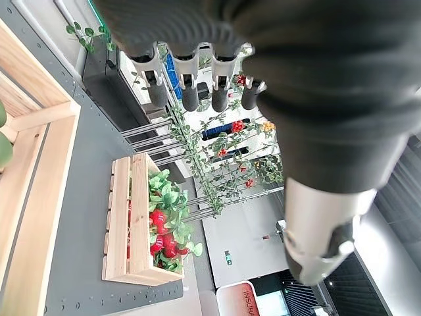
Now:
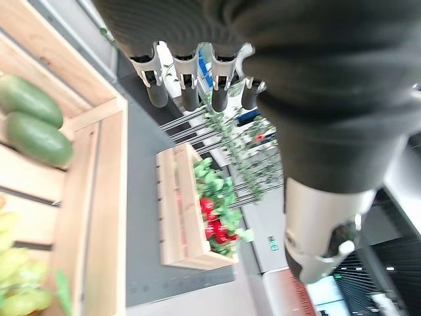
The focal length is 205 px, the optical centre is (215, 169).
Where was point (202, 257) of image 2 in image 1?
[147, 273]
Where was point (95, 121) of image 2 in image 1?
[42, 123]
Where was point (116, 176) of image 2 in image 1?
[56, 184]
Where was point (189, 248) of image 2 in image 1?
[134, 262]
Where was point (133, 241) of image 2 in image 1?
[70, 253]
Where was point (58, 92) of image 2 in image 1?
[4, 89]
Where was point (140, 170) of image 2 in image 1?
[90, 176]
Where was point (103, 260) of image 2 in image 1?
[28, 273]
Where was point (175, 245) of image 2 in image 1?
[120, 258]
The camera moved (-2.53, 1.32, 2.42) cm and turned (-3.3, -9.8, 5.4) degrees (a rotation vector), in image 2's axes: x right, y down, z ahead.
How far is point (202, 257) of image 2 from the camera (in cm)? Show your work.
In image 1: (147, 273)
Lens distortion: small
Corrected for the turn = (147, 273) rotated by (3.3, 9.8, -5.4) degrees = (194, 259)
Disparity in x = 194 − 202 = -8 px, too small to triangulate
Depth ≈ 64.0 cm
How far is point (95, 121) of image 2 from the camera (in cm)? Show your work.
In image 1: (42, 123)
Lens distortion: small
Corrected for the turn = (42, 123) rotated by (3.3, 9.8, -5.4) degrees = (90, 130)
Disparity in y = 130 − 121 = 9 px, too small to triangulate
Depth ≈ 42.5 cm
